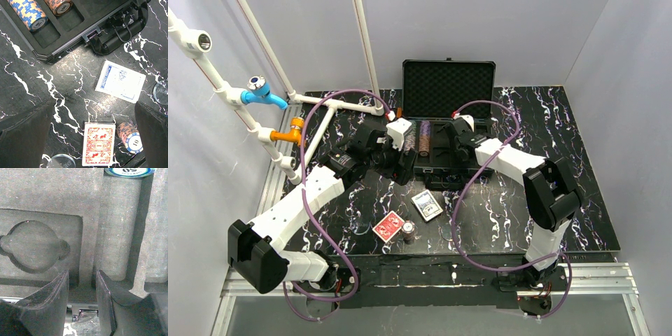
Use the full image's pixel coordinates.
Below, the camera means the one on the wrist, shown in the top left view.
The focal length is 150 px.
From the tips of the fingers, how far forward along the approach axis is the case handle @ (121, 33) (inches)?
7.8 in.
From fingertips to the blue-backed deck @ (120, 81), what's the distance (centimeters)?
18.1 cm.
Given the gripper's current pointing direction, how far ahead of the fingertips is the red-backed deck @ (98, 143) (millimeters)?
28 mm.
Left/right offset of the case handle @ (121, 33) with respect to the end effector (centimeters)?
Right by 5.5 cm.
